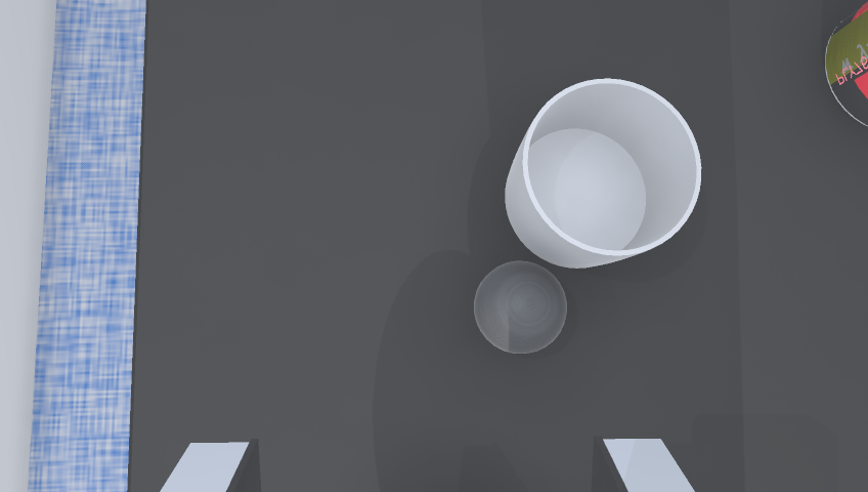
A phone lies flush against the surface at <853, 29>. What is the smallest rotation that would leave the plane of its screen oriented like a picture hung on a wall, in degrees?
0
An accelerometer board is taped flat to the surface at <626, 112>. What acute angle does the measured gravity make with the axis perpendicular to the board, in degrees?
88
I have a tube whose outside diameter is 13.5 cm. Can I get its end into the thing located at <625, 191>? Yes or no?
no
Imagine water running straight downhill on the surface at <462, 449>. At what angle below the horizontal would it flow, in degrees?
0
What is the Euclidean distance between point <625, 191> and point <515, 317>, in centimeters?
9.0
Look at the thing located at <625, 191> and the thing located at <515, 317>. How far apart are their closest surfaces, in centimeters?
0.7
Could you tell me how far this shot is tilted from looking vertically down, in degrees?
10
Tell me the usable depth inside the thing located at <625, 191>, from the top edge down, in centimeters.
5.1
